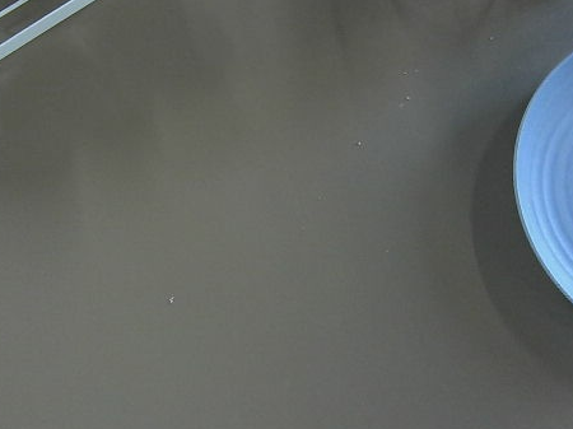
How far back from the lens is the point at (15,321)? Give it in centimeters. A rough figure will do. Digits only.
40
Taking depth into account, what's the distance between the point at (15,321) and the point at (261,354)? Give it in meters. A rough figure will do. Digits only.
0.17
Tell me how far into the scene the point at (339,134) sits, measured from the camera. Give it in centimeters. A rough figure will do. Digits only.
43
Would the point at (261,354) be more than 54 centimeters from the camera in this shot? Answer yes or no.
no
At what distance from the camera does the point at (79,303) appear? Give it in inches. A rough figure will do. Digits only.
16
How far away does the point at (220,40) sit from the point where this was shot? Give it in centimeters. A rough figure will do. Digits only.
44
